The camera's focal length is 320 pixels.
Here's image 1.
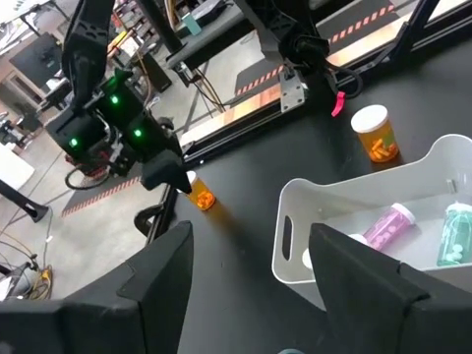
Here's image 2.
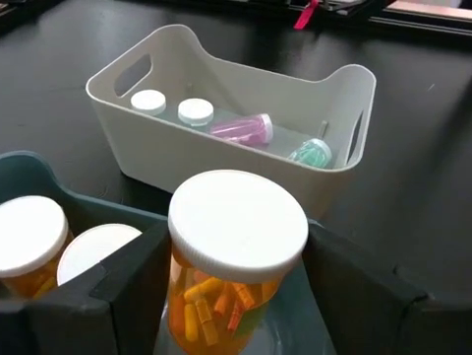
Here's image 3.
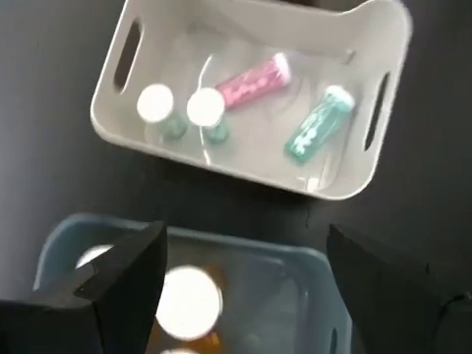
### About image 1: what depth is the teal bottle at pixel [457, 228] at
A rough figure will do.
Estimated at 30 centimeters.

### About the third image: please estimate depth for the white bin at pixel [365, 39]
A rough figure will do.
The white bin at pixel [365, 39] sits about 25 centimeters away.

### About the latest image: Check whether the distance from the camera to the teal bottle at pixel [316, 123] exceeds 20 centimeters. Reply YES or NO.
YES

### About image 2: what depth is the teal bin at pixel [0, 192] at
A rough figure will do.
The teal bin at pixel [0, 192] sits about 17 centimeters away.

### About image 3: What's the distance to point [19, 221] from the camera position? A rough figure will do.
Approximately 30 centimeters.

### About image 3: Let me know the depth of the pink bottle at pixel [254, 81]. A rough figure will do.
About 27 centimeters.

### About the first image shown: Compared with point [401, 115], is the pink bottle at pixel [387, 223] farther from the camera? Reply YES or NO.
NO

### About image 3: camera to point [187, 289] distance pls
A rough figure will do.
The depth is 21 centimeters.

